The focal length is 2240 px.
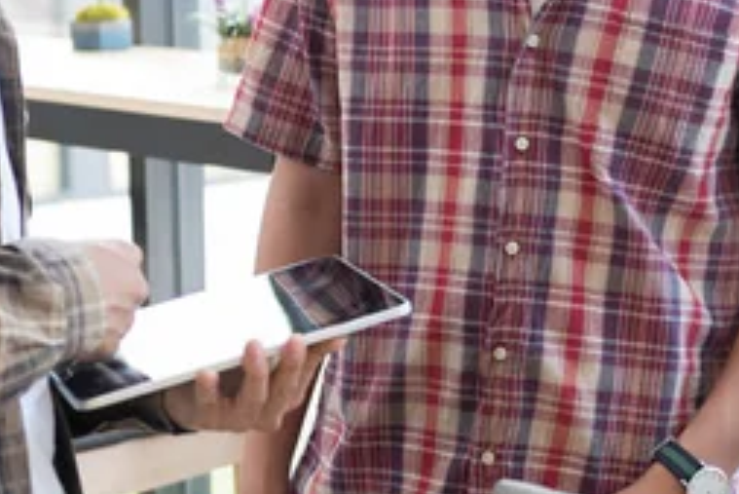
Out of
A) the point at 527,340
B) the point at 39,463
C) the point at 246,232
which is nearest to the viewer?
the point at 39,463

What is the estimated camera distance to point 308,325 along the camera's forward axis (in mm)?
1518

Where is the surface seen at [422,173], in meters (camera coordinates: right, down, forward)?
(0.04, -0.06, 1.77)

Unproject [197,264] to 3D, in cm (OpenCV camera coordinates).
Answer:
(-27, 3, 361)

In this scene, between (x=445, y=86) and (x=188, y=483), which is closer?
(x=445, y=86)

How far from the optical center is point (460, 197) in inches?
69.0

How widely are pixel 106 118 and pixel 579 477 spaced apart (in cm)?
145

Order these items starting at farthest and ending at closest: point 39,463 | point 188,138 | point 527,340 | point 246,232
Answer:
1. point 246,232
2. point 188,138
3. point 527,340
4. point 39,463

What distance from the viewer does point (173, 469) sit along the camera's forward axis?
8.47 feet

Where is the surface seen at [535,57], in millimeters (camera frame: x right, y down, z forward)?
(128, -147, 1721)

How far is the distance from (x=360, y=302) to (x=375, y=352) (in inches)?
9.1

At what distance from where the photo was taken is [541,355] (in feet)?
5.68

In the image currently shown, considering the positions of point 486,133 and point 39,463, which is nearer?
point 39,463

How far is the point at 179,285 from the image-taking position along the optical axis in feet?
11.8

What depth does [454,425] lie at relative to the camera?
69.6 inches

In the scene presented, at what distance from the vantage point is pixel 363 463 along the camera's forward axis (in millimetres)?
1802

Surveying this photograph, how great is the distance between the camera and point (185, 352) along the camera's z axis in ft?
4.86

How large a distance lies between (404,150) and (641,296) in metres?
0.22

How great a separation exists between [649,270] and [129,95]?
1.34 meters

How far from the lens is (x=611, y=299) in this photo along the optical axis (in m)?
1.73

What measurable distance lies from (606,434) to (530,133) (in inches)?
9.5

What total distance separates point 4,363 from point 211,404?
26 cm

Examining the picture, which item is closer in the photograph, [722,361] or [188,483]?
[722,361]
